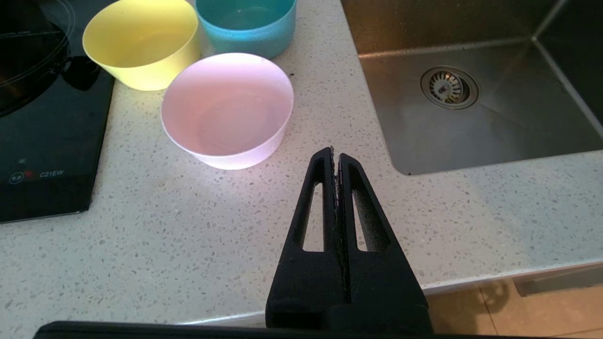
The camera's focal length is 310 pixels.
the spot at (124, 115) depth (inches) = 13.0
distance from the black cooktop at (42, 141) to the spot at (559, 166) (inches) = 20.1
pink bowl visible = Y
the spot at (204, 252) observed depth (inches) = 10.2
measured depth of the yellow bowl (inches) = 14.3
pixel of the blue bowl = (245, 21)
